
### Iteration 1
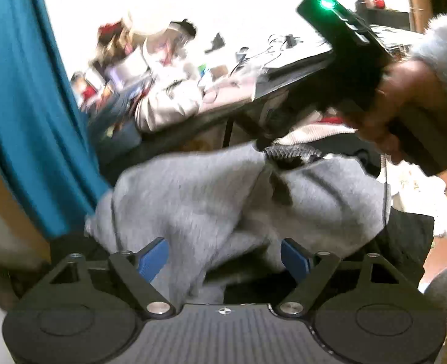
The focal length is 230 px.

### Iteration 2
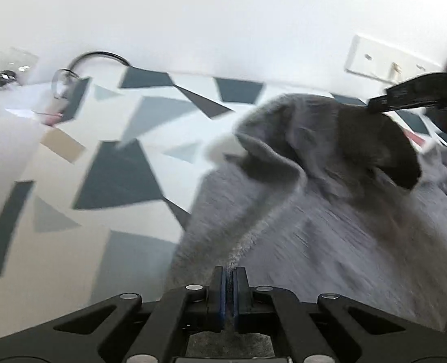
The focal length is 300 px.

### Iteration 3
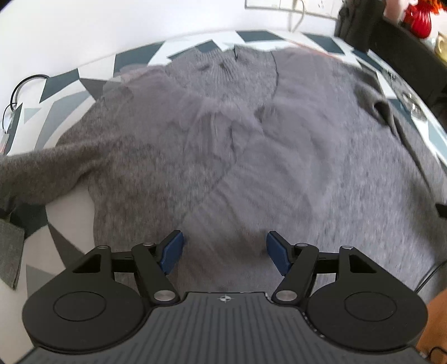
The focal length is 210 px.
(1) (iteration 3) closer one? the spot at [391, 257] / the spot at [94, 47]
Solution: Of the spot at [391, 257] and the spot at [94, 47], the one in front from the camera's view is the spot at [391, 257].
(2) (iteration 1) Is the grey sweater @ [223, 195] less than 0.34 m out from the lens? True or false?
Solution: True.
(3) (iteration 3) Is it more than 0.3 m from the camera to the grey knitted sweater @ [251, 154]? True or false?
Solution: False.
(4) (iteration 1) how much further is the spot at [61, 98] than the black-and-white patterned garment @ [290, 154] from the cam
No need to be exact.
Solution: The depth gap between the black-and-white patterned garment @ [290, 154] and the farther spot at [61, 98] is 0.12 m.
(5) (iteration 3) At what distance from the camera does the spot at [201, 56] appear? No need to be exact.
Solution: The spot at [201, 56] appears at a camera distance of 0.29 m.
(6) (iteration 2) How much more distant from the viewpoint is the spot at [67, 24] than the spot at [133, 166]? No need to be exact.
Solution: The extra depth of the spot at [67, 24] over the spot at [133, 166] is 0.12 m.
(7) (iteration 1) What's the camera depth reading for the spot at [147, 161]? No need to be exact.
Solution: Along the camera's viewing axis, the spot at [147, 161] is 0.56 m out.
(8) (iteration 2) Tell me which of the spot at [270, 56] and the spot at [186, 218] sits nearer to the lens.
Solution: Out of the spot at [270, 56] and the spot at [186, 218], closest to the camera is the spot at [186, 218].
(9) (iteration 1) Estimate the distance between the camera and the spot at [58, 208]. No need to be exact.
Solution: The camera sees the spot at [58, 208] at a depth of 0.42 m.
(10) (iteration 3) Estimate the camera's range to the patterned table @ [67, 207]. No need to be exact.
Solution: The depth of the patterned table @ [67, 207] is 0.18 m.
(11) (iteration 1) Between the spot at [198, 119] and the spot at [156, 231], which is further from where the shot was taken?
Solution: Of the spot at [156, 231] and the spot at [198, 119], the one with the larger depth is the spot at [198, 119].
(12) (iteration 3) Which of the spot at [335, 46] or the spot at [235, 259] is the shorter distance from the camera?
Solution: Looking at the spot at [335, 46] and the spot at [235, 259], the camera sits closer to the spot at [235, 259].
